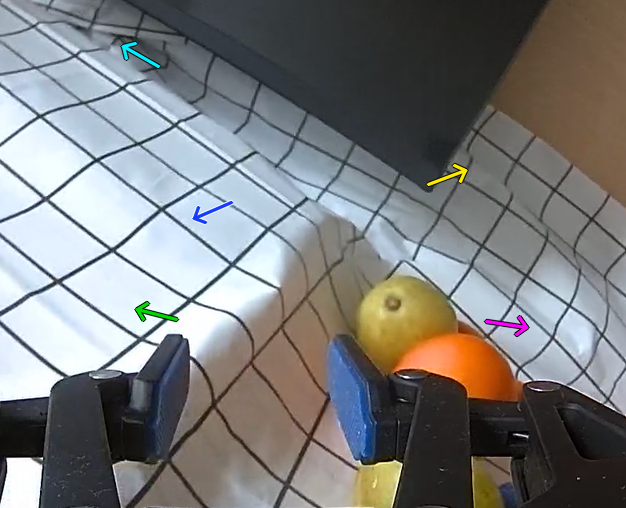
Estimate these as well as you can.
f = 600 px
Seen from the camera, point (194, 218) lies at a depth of 316 millimeters.
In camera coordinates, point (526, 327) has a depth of 479 millimeters.
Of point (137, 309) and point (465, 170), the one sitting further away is point (465, 170).
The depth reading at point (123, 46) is 497 millimeters.
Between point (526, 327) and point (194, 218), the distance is 304 millimeters.
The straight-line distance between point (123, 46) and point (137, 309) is 333 millimeters.
